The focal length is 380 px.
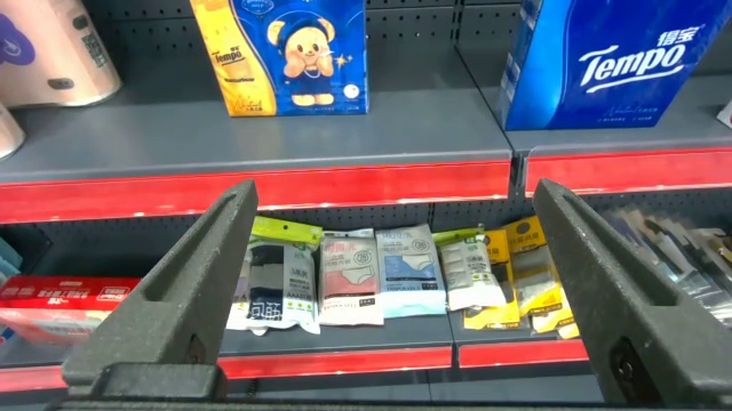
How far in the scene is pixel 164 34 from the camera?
563 millimetres

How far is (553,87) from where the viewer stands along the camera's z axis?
1.212ft

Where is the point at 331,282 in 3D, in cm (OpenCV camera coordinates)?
(-6.9, 15.6, 74.1)

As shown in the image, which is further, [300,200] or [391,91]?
[391,91]

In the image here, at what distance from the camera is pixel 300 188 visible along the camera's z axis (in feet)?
1.205

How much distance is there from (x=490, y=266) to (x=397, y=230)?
0.211 m

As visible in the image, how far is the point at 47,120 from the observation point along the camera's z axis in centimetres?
44.0

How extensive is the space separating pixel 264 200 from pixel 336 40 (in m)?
0.176

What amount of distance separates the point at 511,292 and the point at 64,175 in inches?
29.90

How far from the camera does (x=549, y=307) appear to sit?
0.747 metres

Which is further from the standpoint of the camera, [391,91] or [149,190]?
[391,91]

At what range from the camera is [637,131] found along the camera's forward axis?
41.1cm

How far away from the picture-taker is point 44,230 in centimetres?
73.7

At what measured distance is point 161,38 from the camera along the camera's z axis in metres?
0.565

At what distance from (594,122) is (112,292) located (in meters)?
0.748

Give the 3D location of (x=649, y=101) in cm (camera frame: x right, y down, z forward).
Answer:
(30.3, -11.1, 39.2)

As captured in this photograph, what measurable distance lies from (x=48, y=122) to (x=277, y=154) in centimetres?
29.8

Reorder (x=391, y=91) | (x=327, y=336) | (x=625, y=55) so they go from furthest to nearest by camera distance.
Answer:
(x=327, y=336)
(x=391, y=91)
(x=625, y=55)

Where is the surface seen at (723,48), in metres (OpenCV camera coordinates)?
(0.518, -0.227, 0.531)

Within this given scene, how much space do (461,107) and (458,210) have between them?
0.409 meters

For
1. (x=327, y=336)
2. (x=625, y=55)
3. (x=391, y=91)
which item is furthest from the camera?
(x=327, y=336)

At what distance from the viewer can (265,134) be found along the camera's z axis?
0.409 meters
